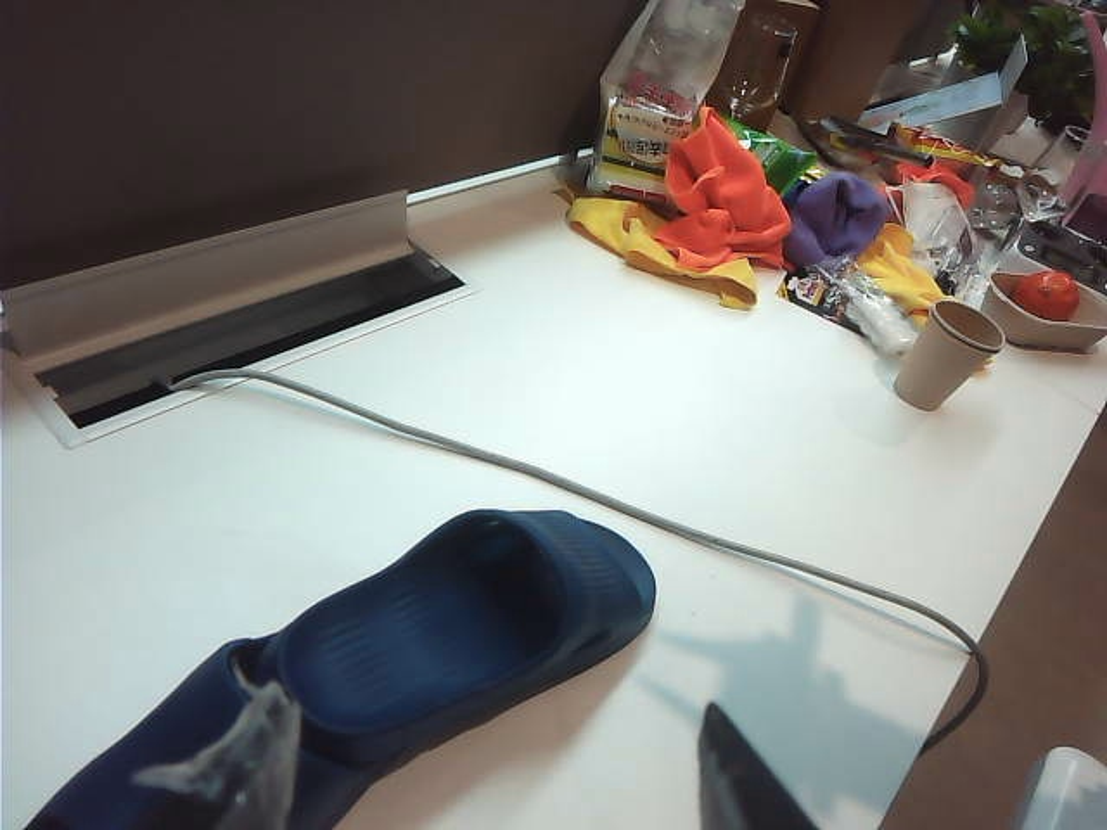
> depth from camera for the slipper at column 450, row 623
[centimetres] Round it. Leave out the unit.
47
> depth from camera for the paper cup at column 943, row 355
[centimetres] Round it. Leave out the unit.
80
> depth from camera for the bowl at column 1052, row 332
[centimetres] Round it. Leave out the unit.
98
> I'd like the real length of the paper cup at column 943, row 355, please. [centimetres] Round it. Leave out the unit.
12
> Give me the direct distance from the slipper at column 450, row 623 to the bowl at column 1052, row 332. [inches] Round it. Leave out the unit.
34
